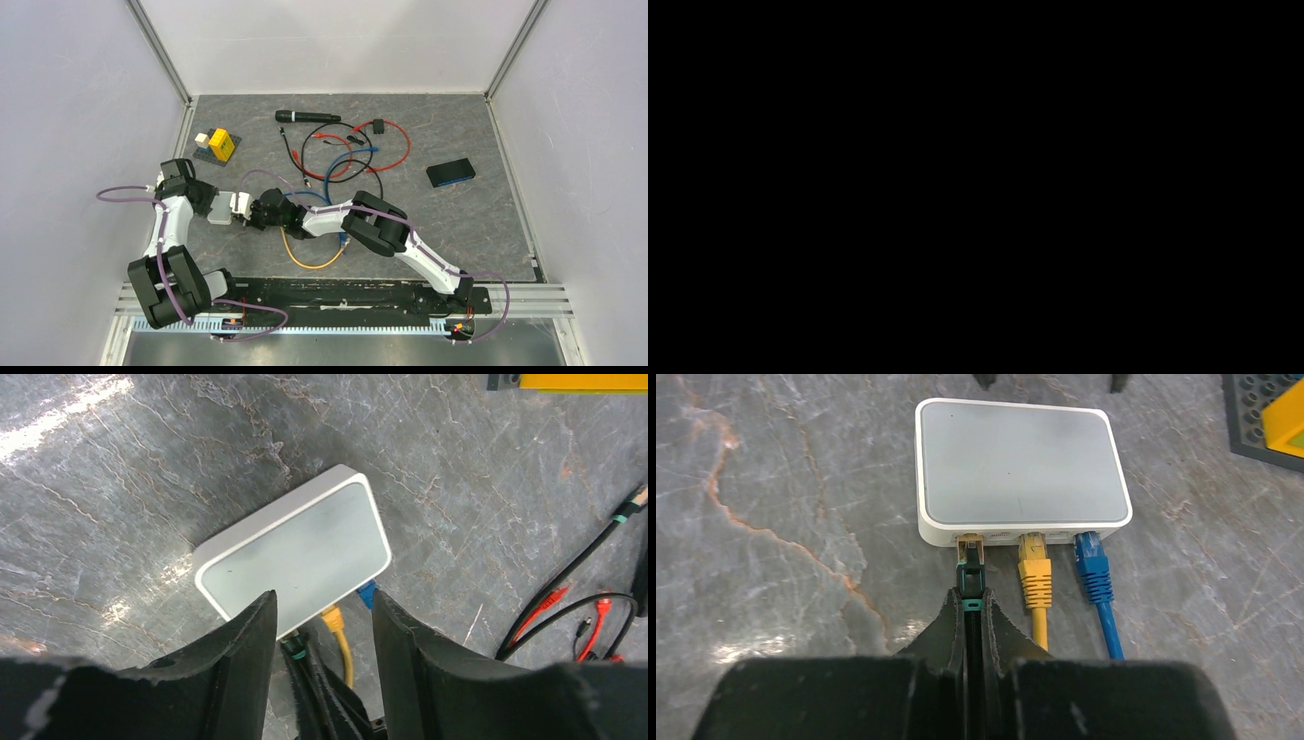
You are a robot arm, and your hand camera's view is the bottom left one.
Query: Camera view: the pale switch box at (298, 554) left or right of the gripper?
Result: Left.
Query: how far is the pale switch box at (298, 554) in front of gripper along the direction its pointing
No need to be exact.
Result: 3 centimetres.
